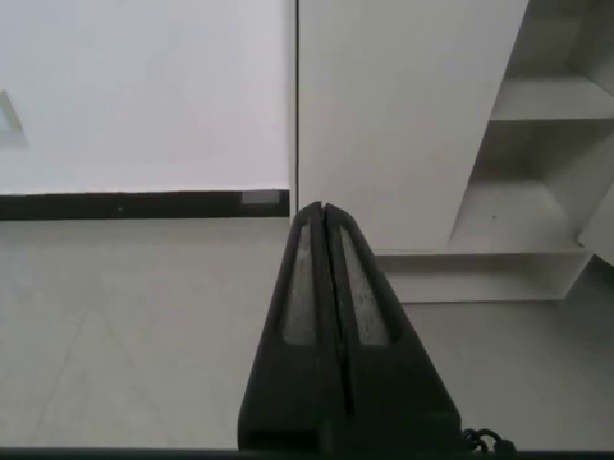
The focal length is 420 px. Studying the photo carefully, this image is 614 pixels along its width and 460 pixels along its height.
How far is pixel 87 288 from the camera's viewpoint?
0.628 metres

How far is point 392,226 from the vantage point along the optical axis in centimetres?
52.8

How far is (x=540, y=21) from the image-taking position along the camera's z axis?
0.574m

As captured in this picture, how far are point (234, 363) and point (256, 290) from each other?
0.124 metres

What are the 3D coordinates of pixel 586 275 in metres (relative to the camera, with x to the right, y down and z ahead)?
(0.455, 0.074, 0.694)

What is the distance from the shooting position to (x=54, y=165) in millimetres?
669

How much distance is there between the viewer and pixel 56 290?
0.622 meters

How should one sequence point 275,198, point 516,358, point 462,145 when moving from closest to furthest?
point 462,145 < point 516,358 < point 275,198

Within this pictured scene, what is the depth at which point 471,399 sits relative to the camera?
0.532 m

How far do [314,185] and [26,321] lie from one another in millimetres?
469

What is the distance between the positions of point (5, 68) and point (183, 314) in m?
0.438

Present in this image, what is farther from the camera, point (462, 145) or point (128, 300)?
point (128, 300)

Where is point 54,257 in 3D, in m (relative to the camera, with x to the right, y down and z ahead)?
(-0.422, 0.046, 0.667)

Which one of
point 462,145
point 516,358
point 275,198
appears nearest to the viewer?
point 462,145

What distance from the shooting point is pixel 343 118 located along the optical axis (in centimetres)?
42.6

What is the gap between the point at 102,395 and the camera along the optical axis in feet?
1.682

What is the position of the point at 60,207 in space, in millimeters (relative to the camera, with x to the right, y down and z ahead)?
(-436, -40, 709)

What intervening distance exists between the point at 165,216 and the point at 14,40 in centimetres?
33.6

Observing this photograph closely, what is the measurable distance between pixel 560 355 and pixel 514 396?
0.106m

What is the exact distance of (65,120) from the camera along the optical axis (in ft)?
2.052

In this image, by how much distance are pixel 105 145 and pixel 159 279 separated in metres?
0.234

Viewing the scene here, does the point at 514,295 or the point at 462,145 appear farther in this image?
the point at 514,295
